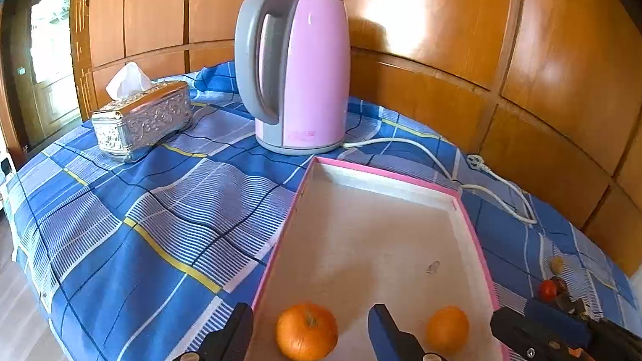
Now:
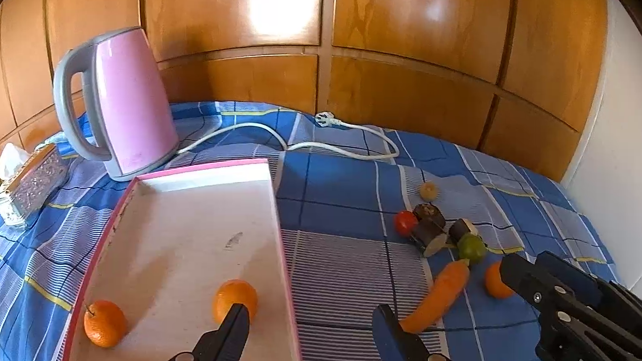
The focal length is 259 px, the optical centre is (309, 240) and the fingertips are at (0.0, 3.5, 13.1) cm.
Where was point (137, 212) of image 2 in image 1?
[312, 196]
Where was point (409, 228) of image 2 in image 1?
[551, 297]
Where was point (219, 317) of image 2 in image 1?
[440, 344]
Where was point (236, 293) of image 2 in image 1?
[455, 321]
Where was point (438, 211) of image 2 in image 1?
[566, 286]
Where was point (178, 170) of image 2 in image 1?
[365, 168]
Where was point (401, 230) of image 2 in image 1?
[545, 297]
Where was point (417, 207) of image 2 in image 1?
[553, 279]
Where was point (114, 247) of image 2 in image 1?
[294, 232]
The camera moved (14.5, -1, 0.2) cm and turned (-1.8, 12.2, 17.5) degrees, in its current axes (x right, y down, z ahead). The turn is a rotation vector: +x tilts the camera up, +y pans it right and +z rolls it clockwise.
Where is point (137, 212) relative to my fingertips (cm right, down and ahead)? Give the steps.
Same point in image 1: (312, 196)
Lens distortion: too large to triangulate
Depth by eye ≈ 26.7 cm
Right of the camera ≈ -21.3 cm
Down from the camera ≈ -3.5 cm
From the fingertips = (right, down, depth) - fingertips = (-21.3, -3.5, 26.7) - (0.0, 3.5, 13.1) = (-21.3, -7.0, 13.6) cm
Is that point where the fingertips would close? no
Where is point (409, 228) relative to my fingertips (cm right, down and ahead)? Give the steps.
Same point in image 1: (551, 297)
Lens distortion: too large to triangulate
Depth by eye ≈ 26.2 cm
Right of the camera ≈ 10.6 cm
Down from the camera ≈ -1.3 cm
From the fingertips = (right, down, depth) - fingertips = (10.6, -1.3, 26.2) - (0.0, 3.5, 13.1) = (10.6, -4.8, 13.1) cm
Is that point where the fingertips would close? no
